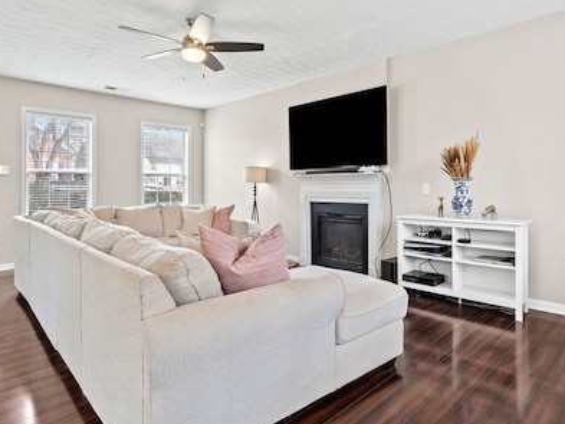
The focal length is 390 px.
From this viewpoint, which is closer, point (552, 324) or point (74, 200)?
point (552, 324)

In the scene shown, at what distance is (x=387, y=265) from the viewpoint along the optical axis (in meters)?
4.28

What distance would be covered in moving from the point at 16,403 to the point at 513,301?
3.60m

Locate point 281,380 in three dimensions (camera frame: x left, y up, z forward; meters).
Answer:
(0.00, -0.76, 1.79)

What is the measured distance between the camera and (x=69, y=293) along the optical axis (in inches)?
91.6

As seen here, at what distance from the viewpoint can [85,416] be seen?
2.03 metres

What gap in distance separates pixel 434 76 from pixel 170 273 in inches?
146

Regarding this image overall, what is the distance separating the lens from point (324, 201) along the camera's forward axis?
17.7ft

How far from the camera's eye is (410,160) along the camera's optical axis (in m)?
4.39

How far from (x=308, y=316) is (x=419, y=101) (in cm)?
329

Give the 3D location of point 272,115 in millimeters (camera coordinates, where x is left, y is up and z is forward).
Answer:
(140, 1519, 6121)

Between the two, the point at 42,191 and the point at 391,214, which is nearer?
the point at 391,214

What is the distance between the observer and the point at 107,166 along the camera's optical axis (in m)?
6.56

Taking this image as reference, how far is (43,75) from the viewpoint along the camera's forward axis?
5.44 m

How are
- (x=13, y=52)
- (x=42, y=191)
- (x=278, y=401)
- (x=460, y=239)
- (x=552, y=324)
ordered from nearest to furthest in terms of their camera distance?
(x=278, y=401), (x=552, y=324), (x=460, y=239), (x=13, y=52), (x=42, y=191)

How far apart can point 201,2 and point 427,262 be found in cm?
335

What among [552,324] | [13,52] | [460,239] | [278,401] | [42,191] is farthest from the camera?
[42,191]

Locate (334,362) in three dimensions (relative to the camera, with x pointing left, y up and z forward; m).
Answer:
(-0.28, -0.79, 2.06)

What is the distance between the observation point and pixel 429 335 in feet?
9.76

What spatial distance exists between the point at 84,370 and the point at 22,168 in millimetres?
4826

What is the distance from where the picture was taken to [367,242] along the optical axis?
487cm

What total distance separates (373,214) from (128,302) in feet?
12.0

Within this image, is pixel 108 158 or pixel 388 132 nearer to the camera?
pixel 388 132
